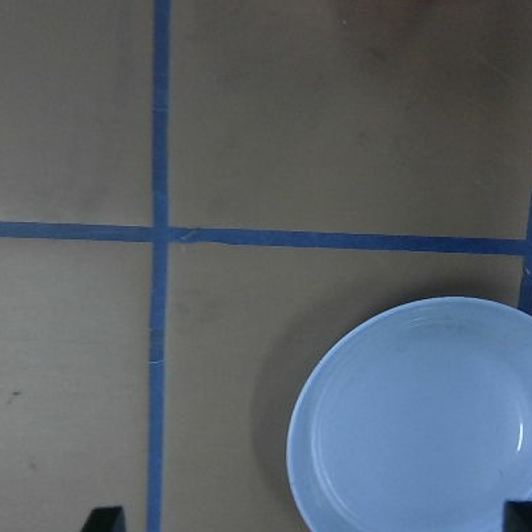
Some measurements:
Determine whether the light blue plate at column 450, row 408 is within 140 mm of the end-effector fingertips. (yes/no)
No

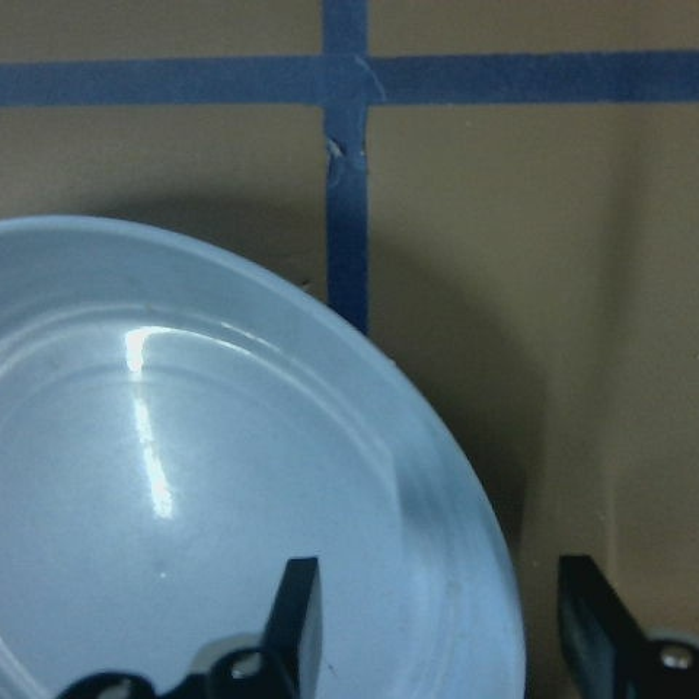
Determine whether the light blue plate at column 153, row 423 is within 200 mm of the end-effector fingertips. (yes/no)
Yes

